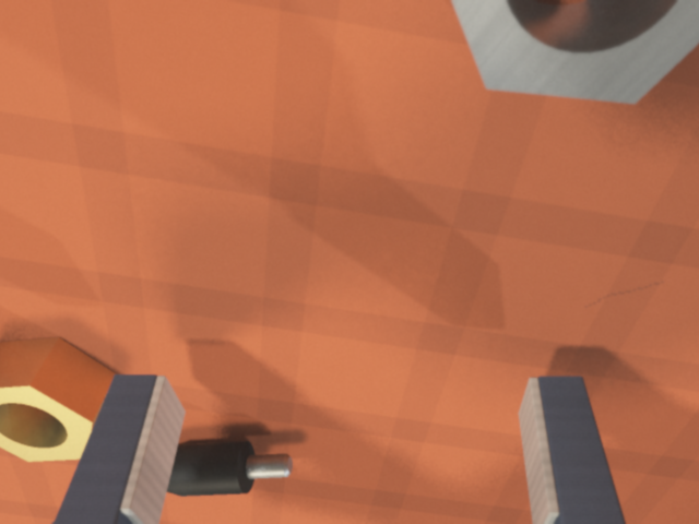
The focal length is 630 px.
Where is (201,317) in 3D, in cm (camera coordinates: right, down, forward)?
(-3.0, 1.1, 13.3)

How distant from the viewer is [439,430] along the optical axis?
15.1 cm

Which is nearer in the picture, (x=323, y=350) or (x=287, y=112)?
(x=287, y=112)

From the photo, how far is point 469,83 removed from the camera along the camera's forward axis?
9.5cm

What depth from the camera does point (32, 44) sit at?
98 mm

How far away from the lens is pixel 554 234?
0.111 metres

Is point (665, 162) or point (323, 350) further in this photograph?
point (323, 350)

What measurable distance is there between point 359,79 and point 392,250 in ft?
0.110

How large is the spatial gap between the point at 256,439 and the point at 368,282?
0.061m

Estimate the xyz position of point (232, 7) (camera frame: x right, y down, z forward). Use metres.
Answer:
(-0.017, -0.036, 0.091)

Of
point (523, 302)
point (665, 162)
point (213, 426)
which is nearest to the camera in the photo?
point (665, 162)

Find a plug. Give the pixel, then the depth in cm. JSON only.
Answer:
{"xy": [223, 468], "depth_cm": 15.2}

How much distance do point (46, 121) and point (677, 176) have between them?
10.4 centimetres

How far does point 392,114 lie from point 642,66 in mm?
38

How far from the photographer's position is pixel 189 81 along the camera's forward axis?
9.9 cm

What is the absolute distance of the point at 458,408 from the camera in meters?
0.145

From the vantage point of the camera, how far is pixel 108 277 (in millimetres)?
128

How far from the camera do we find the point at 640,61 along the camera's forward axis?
0.073m

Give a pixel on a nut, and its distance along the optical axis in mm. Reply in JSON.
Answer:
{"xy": [42, 385], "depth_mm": 133}
